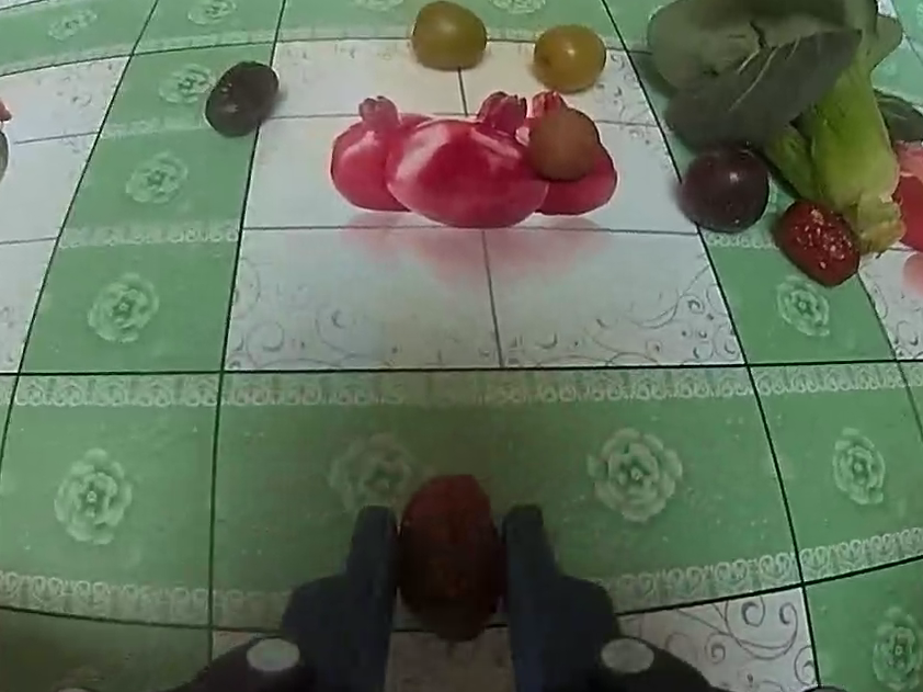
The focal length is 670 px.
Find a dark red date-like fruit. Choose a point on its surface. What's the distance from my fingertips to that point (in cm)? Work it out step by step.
Where the fingertips would meet: pixel (444, 527), depth: about 13.1 cm
Dark red date-like fruit: pixel (452, 570), depth: about 11.3 cm
Ahead = object depth - fingertip depth = 11.3 - 13.1 = -1.8 cm
Right of the fingertips: about 0.1 cm
Down from the fingertips: about 0.3 cm
Distance = sqrt(ahead^2 + right^2 + down^2) = sqrt((-1.8)^2 + 0.1^2 + 0.3^2) = 1.8 cm
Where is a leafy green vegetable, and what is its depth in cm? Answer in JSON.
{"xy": [797, 69], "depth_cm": 16.6}
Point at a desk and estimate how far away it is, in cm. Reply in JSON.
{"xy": [128, 299], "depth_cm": 16.6}
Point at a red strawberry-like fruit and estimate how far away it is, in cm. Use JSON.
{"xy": [821, 242], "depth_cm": 17.9}
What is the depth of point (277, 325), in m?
0.17
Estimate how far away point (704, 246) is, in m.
0.19
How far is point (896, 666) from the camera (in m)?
0.13
